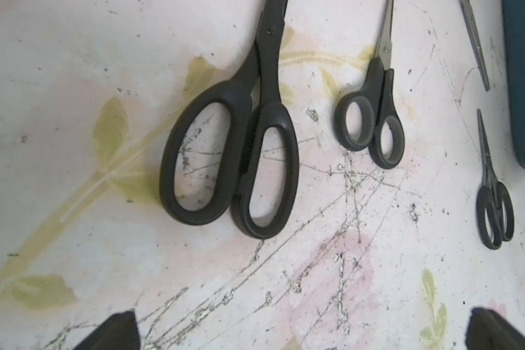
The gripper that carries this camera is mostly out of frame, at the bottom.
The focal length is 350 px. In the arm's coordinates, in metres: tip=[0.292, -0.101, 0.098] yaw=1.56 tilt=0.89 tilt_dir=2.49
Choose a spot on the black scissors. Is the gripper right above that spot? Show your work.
Black scissors: pixel (270, 31)
Spot straight below the gripper: (196, 283)
Error right in the image ≈ 0.029 m
Error up in the image ≈ 0.117 m
Image right, in the arm's axes = (cos(yaw), sin(yaw)) = (cos(1.56), sin(1.56)) = (0.011, 1.000)
Image up, in the arm's axes = (-sin(yaw), cos(yaw)) = (-1.000, 0.011)
Move = error right × image right + error up × image up = 0.029 × (0.011, 1.000) + 0.117 × (-1.000, 0.011) = (-0.117, 0.030) m
New position = tip + move = (0.292, -0.101) + (-0.117, 0.030) = (0.175, -0.071) m
Length of the move = √((-0.117)² + 0.030²) = 0.121 m
Lined up (within 0.02 m)? 0.121 ≥ 0.02, so no
